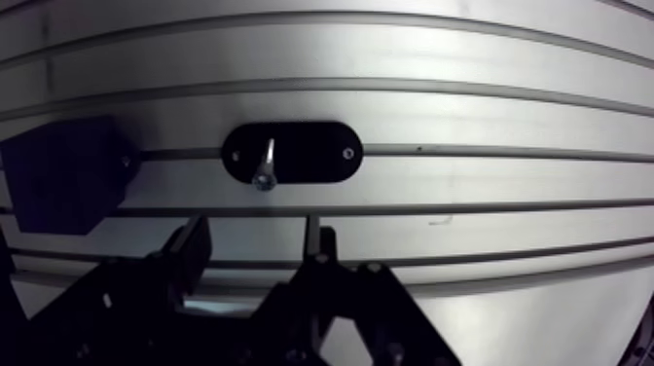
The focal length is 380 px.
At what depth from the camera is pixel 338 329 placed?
33.0 centimetres

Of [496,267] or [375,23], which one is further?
[496,267]

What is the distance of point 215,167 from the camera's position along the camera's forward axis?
0.285 meters

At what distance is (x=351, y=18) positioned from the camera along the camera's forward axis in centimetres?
25.1

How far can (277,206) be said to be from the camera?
0.298 metres

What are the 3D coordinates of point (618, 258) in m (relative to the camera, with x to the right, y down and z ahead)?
(0.344, 0.076, 0.329)

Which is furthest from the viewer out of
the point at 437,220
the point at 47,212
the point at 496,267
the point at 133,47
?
the point at 496,267

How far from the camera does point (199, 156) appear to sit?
0.285 m

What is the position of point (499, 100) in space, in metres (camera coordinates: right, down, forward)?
(0.141, -0.074, 0.268)

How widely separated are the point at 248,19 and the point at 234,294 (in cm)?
23.0

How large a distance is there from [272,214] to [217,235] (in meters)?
0.050

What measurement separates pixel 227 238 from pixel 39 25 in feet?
0.858

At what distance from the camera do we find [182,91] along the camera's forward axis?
26.7 centimetres

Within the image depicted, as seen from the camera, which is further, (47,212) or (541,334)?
(541,334)

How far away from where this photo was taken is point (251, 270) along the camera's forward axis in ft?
1.046

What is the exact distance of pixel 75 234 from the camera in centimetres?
22.5

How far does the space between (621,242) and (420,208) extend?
0.263 m

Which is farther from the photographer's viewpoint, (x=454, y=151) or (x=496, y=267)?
(x=496, y=267)

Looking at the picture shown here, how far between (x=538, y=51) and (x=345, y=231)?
0.731 feet

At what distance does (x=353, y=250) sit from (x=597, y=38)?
11.61 inches

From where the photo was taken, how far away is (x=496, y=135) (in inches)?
10.93

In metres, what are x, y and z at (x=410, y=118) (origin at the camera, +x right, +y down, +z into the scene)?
(0.066, -0.056, 0.273)

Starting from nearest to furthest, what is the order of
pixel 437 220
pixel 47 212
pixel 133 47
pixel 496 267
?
pixel 47 212 → pixel 133 47 → pixel 437 220 → pixel 496 267
